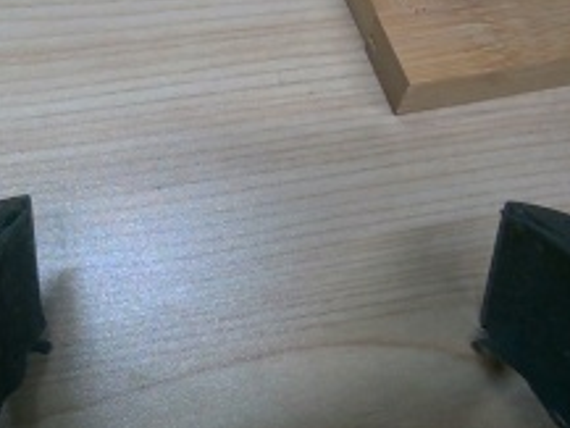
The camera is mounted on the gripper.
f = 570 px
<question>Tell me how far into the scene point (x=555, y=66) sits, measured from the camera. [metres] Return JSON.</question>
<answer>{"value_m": 0.127}</answer>
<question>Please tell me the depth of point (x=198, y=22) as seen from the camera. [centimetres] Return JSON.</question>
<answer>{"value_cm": 13.0}</answer>
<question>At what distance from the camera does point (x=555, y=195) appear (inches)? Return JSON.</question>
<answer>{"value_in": 4.7}</answer>
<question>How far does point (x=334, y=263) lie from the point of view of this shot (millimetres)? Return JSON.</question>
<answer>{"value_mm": 107}</answer>
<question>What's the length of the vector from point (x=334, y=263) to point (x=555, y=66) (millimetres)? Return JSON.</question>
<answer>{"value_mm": 65}</answer>
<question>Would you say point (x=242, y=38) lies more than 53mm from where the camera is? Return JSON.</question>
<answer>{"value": true}</answer>
